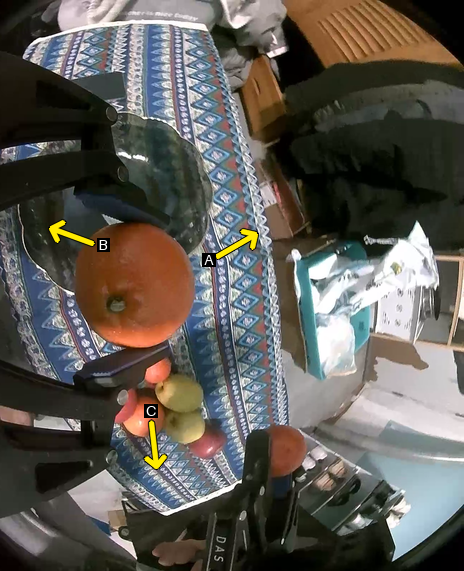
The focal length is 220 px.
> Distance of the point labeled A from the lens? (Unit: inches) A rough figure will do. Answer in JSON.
{"result_in": 14}
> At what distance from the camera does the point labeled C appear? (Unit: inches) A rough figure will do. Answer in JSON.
{"result_in": 12}
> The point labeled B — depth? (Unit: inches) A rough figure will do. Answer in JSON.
{"result_in": 8}
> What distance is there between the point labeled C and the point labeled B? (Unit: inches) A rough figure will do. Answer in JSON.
{"result_in": 18}
